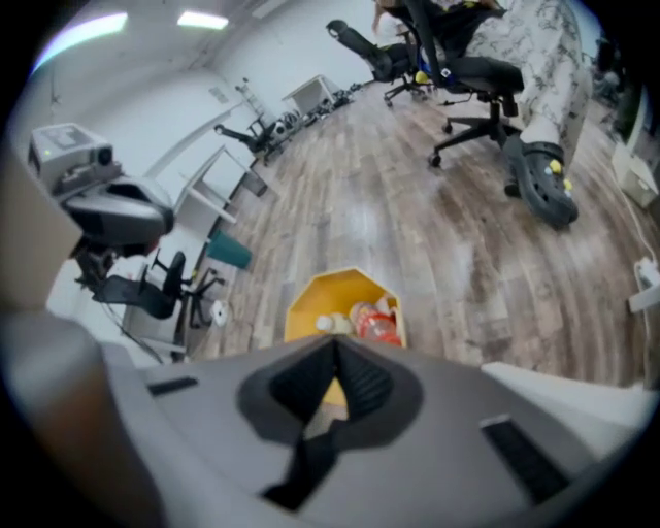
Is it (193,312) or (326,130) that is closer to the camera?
(193,312)

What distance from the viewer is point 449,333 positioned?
1.134 feet

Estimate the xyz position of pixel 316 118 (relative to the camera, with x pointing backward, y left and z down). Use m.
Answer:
(-2.283, 0.333, -2.591)

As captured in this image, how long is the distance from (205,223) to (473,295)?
3074mm

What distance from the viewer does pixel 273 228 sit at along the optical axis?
3.619 feet

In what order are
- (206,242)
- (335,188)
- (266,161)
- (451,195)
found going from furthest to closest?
(266,161), (206,242), (335,188), (451,195)

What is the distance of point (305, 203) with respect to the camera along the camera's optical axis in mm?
1020

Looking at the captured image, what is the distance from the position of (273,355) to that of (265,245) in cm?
109.8

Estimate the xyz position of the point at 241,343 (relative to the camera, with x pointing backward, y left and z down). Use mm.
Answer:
(-742, 527, 492)

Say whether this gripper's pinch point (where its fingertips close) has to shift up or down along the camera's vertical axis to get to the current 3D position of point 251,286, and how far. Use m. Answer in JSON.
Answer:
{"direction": "down", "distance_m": 0.131}

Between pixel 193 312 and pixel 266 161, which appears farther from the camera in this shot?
pixel 266 161

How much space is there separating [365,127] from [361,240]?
1290mm

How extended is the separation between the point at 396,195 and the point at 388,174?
0.180 metres

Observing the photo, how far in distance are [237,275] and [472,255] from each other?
138.8 centimetres

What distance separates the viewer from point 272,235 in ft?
3.486

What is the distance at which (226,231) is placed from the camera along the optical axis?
182.5cm

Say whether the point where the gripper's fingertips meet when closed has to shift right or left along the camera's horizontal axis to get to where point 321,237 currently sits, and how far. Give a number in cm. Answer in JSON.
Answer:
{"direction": "left", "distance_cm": 5.8}

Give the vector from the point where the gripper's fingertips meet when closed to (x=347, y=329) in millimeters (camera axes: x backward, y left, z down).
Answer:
(-234, -37, 114)

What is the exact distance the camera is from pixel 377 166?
2.680ft

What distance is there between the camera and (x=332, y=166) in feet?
3.576

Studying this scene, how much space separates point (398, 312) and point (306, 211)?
2.911 feet

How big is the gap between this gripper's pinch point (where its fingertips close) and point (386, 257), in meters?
0.490

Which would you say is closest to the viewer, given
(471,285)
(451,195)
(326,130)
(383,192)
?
(471,285)

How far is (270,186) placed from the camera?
5.380 ft

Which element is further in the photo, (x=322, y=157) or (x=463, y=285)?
(x=322, y=157)

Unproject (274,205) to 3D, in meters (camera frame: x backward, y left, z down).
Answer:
(-1.289, 0.527, -0.465)

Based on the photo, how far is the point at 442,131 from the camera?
0.683 meters
